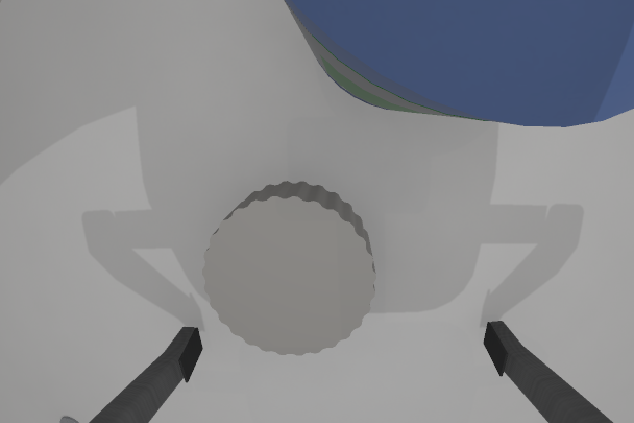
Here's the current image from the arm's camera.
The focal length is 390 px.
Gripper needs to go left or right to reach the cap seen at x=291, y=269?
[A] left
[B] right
[A]
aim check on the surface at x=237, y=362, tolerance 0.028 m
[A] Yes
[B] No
[B]
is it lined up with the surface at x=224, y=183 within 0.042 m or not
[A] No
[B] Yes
[A]
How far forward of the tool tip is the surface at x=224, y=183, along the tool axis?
0.01 m
